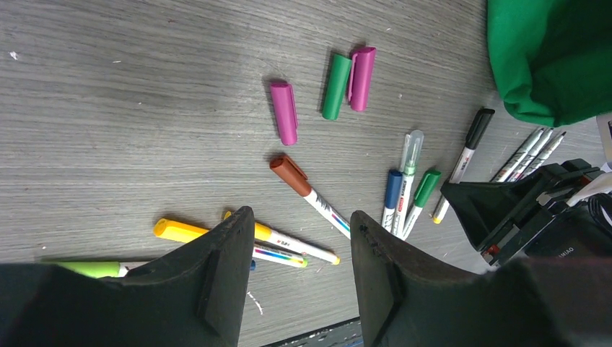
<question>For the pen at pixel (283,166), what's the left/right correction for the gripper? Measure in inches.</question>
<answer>Looks like 0.5 inches to the left.</answer>
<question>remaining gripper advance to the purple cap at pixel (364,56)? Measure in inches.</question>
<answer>Something like 3.9 inches.</answer>
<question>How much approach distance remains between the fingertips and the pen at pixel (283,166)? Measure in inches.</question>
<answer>2.3 inches.</answer>
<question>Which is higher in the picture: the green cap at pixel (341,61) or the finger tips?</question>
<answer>In the picture, the green cap at pixel (341,61) appears higher than the finger tips.</answer>
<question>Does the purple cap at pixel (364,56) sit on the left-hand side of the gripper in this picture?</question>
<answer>nope</answer>
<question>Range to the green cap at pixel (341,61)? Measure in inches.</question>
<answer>7.4 inches.</answer>
